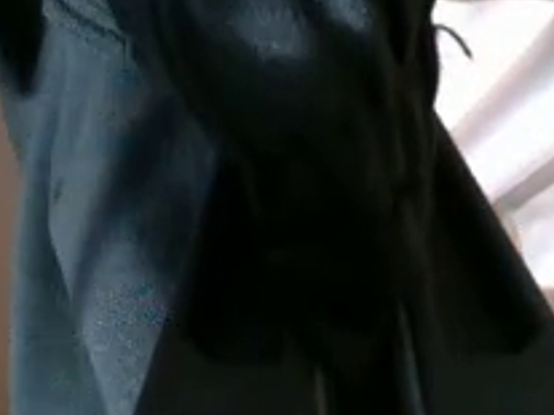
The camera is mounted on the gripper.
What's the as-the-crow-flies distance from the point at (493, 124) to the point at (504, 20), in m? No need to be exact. roughly 0.16 m
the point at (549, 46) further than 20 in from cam yep
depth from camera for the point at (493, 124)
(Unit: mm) roughly 1056 mm
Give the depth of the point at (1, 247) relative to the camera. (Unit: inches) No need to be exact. roughly 46 in
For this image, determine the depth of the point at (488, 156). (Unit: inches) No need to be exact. roughly 43 in
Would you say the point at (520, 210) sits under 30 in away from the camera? nope
